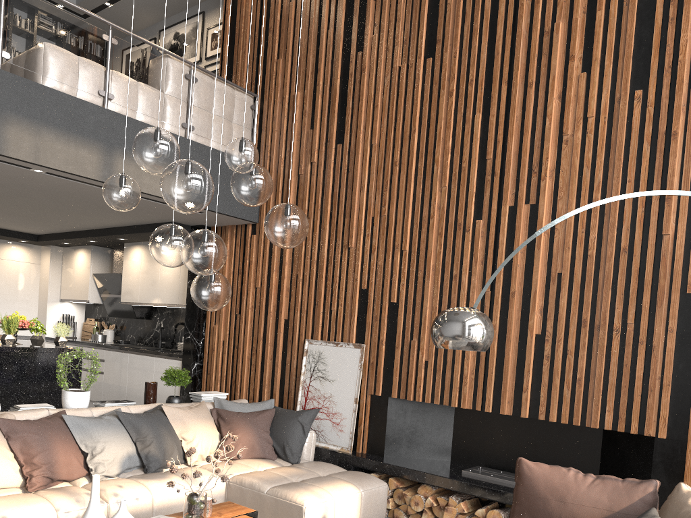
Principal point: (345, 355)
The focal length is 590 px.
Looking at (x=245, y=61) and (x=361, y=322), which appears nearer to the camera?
(x=361, y=322)

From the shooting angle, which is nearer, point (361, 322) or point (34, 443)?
point (34, 443)

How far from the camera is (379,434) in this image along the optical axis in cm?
532

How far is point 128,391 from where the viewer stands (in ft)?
24.9

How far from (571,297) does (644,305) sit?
0.49 m

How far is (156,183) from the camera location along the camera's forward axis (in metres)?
5.31

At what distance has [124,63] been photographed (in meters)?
5.07

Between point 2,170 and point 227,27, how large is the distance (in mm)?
3219

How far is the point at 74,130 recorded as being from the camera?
470 centimetres

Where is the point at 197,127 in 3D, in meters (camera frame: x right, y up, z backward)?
(-1.43, 2.20, -5.70)

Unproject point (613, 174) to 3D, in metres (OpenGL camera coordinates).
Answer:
(1.86, 1.26, -4.11)

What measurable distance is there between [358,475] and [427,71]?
11.4ft

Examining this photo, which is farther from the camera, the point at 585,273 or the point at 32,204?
the point at 32,204

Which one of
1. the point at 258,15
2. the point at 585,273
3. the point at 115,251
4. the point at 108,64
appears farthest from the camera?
the point at 115,251

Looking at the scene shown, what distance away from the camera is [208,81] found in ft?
18.9

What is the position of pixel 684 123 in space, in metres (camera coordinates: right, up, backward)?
(2.21, 1.51, -3.84)

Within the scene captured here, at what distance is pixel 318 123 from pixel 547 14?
7.42ft

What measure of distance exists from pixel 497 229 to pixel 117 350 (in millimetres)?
5349

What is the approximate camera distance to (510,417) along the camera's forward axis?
5.01m

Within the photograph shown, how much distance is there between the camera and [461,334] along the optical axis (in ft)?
9.48

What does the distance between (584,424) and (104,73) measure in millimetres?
4759

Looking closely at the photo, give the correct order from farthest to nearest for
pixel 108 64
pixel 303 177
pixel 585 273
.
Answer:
pixel 303 177
pixel 108 64
pixel 585 273

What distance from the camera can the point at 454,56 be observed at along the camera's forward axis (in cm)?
487
